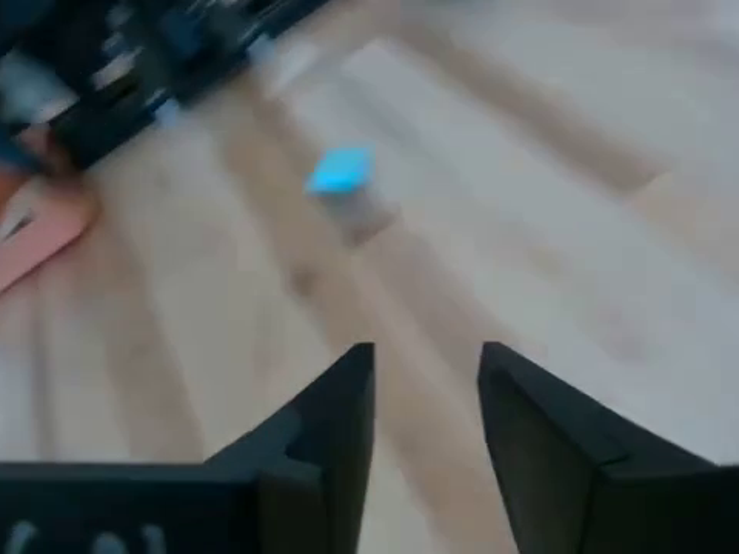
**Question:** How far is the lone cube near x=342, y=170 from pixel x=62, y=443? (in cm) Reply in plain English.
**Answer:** Somewhere around 25.6 cm.

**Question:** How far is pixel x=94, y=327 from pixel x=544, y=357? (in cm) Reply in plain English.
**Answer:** Somewhere around 31.2 cm.

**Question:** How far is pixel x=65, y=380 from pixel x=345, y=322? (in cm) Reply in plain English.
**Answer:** Somewhere around 21.0 cm.

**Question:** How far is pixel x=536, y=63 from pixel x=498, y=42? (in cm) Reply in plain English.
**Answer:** Somewhere around 4.4 cm.

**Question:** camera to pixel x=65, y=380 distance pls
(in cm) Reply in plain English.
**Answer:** Pixel x=65, y=380 sits about 35.0 cm away.

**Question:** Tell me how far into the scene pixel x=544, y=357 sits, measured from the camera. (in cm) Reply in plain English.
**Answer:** I'd say 24.0 cm.

